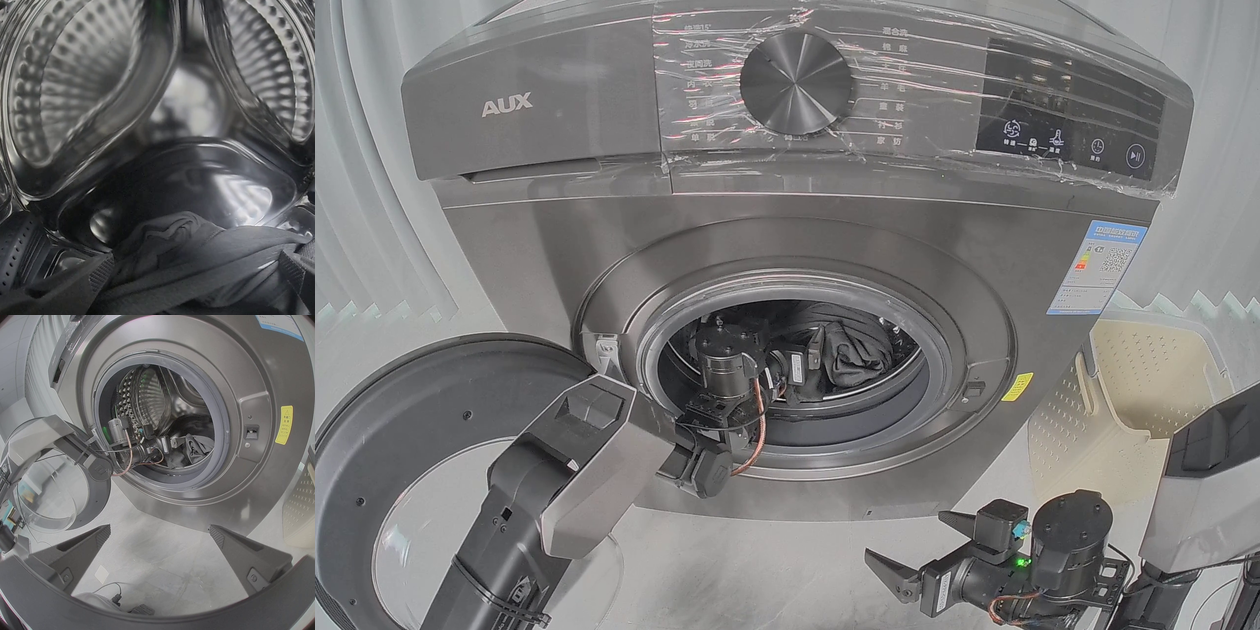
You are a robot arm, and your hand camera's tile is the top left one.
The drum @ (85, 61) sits 0.171 metres from the camera.
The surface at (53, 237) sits 0.209 metres from the camera.
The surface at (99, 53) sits 0.170 metres from the camera.
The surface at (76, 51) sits 0.167 metres from the camera.
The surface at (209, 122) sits 0.177 metres from the camera.
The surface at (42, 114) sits 0.190 metres from the camera.
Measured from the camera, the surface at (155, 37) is 0.159 metres away.
